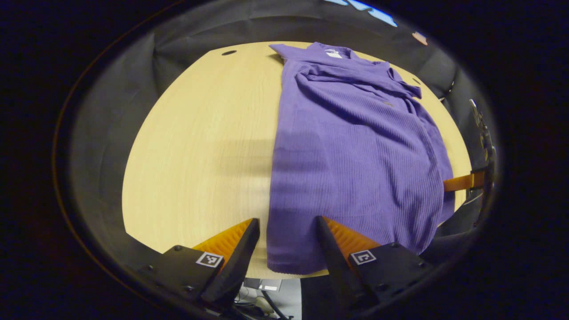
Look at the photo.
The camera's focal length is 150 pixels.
[request] Now determine: the spot at x=312, y=178 or the spot at x=220, y=124, which is farther from the camera?
a. the spot at x=220, y=124
b. the spot at x=312, y=178
[reply] a.
[request] Of the spot at x=376, y=128 and the spot at x=288, y=234, which has the smaller depth?
a. the spot at x=376, y=128
b. the spot at x=288, y=234
[reply] b.
[request] How far away does the spot at x=179, y=189 sit from the point where this was shot?
a. 283 millimeters
b. 166 millimeters
[reply] b.
